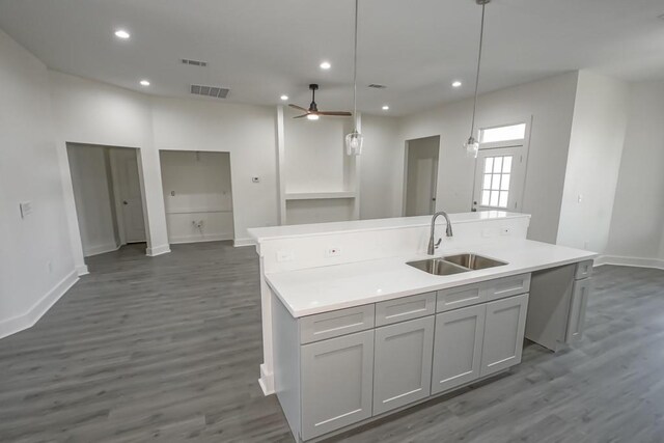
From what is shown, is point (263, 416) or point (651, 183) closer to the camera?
point (263, 416)

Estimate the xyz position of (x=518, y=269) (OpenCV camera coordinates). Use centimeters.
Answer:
(137, 35, 214)

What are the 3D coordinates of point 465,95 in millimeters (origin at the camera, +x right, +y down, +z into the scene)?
(2551, -2402, 5578)

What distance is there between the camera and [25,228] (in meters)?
3.17

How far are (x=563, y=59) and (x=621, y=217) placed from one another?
315cm

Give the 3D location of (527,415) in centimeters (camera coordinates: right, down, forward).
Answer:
(129, 128, 193)

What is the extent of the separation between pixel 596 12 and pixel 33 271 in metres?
6.26

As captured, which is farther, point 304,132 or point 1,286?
point 304,132

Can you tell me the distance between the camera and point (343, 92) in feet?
17.4

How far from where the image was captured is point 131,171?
20.8 ft

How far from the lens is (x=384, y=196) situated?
7895 mm

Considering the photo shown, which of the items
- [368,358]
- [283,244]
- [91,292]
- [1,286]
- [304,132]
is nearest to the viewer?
[368,358]

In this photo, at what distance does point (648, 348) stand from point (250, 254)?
18.1 feet

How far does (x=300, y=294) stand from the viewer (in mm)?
1665

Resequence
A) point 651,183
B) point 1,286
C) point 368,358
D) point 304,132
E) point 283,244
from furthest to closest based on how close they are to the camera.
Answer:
point 304,132, point 651,183, point 1,286, point 283,244, point 368,358

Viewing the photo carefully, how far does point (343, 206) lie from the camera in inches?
291

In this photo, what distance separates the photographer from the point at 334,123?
7.03 m

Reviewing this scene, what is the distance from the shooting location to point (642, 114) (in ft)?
15.5

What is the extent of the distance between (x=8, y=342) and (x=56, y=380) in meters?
1.02

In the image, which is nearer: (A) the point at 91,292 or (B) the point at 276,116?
(A) the point at 91,292

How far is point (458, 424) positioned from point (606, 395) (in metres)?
1.20

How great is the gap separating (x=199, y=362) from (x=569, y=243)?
5.39 m

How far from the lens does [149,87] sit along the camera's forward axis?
16.2 feet
